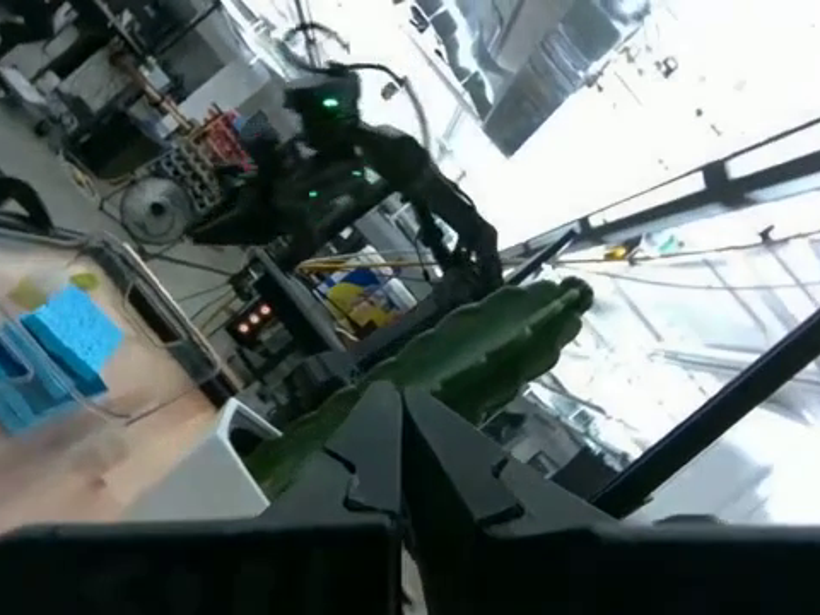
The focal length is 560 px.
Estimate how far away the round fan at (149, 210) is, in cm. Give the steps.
Physical span ≈ 38.7 cm
Endpoints: (120, 210), (192, 210)
Span in the image = 192 − 120 = 72 px
Distance from the camera = focal length × physical span ÷ span in the image = 560 × 38.7 ÷ 72 = 301.0 cm
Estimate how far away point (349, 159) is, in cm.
61.3
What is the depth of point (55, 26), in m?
3.00
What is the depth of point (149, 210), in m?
3.10
